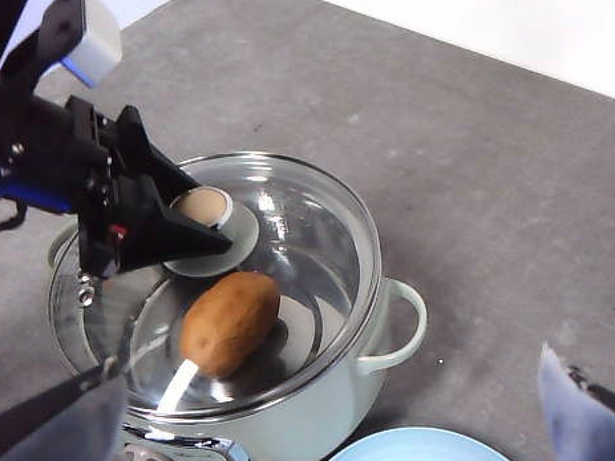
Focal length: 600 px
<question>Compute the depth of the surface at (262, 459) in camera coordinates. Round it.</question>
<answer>41 centimetres</answer>
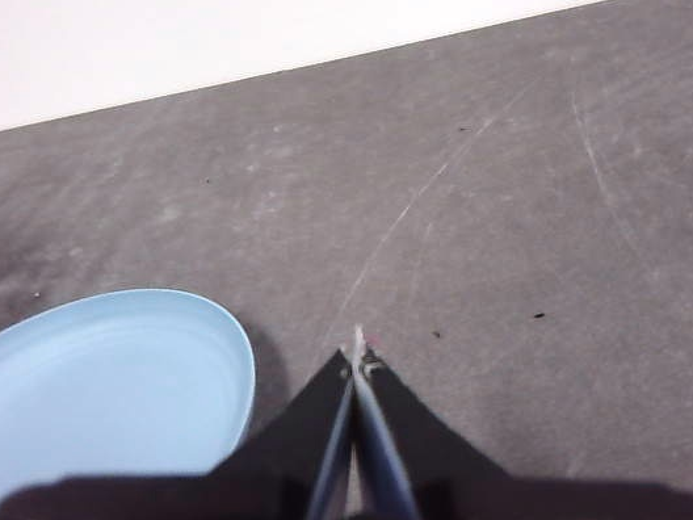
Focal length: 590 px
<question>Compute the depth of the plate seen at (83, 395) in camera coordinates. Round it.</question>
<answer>32 centimetres</answer>
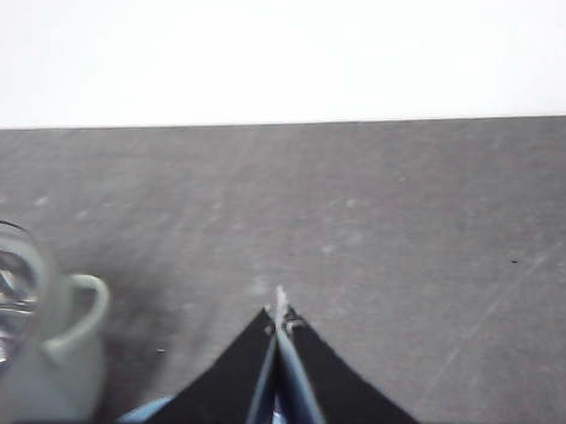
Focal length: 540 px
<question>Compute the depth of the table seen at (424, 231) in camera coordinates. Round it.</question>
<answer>58 centimetres</answer>
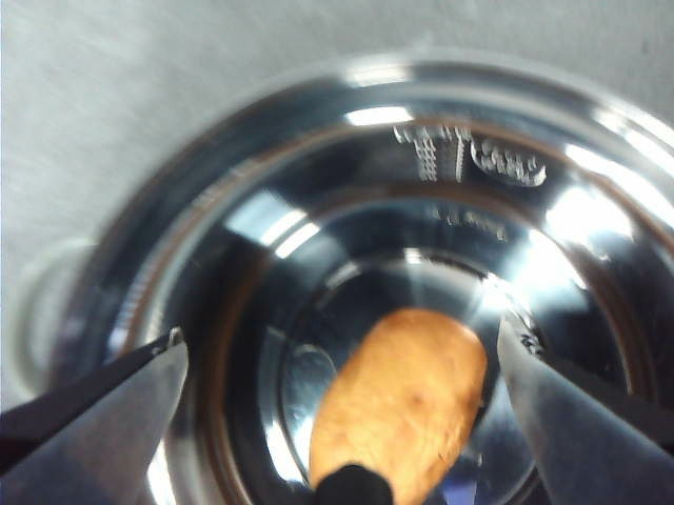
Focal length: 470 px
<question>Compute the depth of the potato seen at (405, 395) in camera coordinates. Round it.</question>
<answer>17 centimetres</answer>
